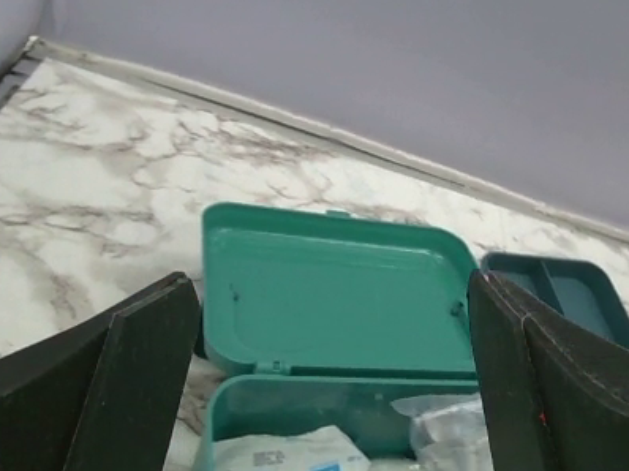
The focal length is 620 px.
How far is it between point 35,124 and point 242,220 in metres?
0.246

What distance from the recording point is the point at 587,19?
566mm

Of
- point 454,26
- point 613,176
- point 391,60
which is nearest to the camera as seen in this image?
point 454,26

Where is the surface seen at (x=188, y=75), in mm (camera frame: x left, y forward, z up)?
(137, 684, 176)

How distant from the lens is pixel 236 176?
0.609m

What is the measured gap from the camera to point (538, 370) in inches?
3.70

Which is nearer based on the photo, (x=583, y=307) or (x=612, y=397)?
(x=612, y=397)

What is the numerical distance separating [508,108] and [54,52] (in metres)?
0.488

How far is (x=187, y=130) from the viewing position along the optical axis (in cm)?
63.1

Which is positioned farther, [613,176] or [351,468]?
[613,176]

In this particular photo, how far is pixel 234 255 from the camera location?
0.450 meters

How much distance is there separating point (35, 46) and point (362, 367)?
519mm

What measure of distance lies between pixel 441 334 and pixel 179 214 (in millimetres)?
256

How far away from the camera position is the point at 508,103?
0.647 metres

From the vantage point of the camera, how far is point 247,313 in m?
0.409

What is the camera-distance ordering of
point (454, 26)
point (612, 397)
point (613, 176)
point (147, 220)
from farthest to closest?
point (613, 176)
point (454, 26)
point (147, 220)
point (612, 397)

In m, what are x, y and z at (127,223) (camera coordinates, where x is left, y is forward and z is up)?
(0.157, 0.536, 0.010)

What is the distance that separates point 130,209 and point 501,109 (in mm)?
394

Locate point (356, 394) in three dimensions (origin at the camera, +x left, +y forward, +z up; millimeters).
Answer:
(-25, 366, -93)

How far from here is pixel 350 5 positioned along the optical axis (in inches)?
23.50

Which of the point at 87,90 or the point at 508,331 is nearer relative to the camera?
the point at 508,331

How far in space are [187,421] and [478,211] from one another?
0.395 meters

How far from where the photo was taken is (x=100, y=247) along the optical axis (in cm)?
51.3
